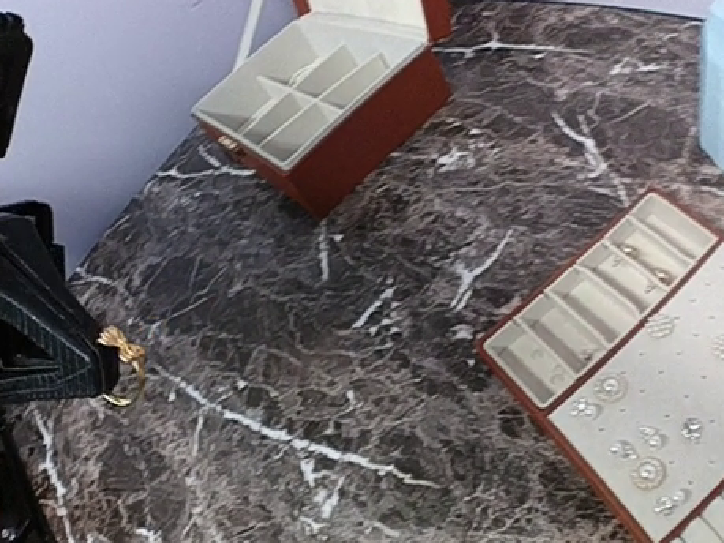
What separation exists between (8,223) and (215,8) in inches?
25.43

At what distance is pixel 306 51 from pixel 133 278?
333mm

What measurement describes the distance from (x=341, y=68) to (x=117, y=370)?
0.482 meters

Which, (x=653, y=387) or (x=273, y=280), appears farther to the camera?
(x=273, y=280)

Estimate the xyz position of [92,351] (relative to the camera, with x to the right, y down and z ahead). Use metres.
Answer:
(-0.078, 0.022, 0.142)

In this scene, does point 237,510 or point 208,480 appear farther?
point 208,480

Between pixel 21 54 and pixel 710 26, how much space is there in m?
0.352

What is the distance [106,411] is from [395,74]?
390mm

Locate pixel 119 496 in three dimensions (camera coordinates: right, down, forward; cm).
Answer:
(-19.3, 18.0, 37.6)

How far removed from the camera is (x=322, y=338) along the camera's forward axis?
15.11 inches

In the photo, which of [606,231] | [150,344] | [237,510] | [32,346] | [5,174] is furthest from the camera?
[5,174]

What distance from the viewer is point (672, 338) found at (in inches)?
9.96

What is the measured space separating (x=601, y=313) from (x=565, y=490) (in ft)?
0.321

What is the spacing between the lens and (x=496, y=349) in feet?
0.973

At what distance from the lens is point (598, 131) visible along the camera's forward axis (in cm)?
38.2

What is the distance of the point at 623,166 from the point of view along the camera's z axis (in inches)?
13.95

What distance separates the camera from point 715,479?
204 mm

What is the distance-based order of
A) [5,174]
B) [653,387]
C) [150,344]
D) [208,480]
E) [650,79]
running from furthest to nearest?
1. [5,174]
2. [150,344]
3. [650,79]
4. [208,480]
5. [653,387]

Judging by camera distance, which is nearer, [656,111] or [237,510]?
[237,510]

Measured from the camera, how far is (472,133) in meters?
0.439

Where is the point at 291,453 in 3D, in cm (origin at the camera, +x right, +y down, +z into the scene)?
(-4.5, 11.9, 33.8)

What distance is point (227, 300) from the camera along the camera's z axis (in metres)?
0.450

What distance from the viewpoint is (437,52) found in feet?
1.741
